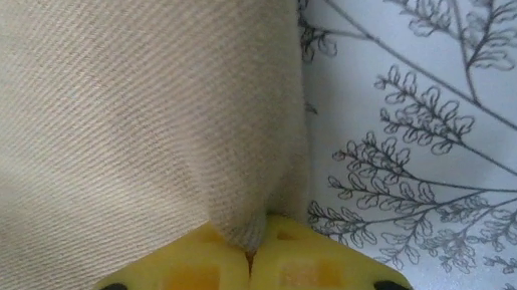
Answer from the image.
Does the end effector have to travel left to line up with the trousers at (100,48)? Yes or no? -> Yes
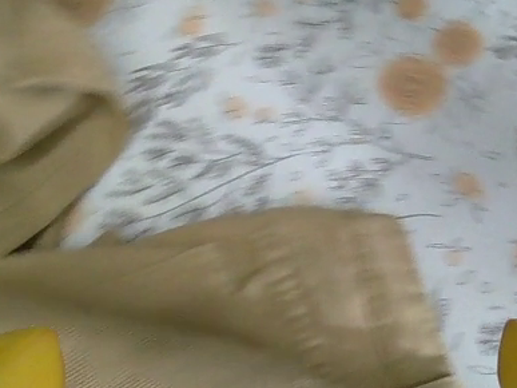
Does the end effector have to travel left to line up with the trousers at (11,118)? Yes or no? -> Yes
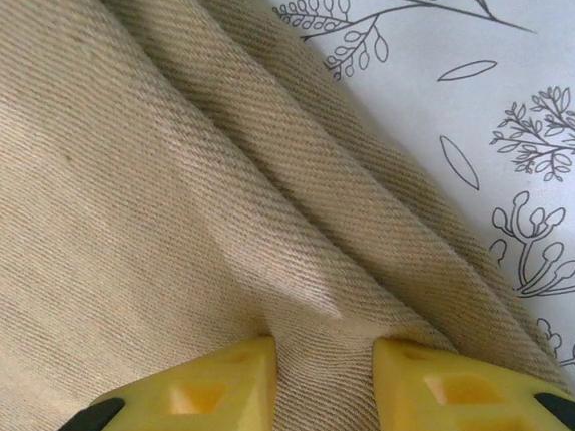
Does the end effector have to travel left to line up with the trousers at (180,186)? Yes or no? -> Yes
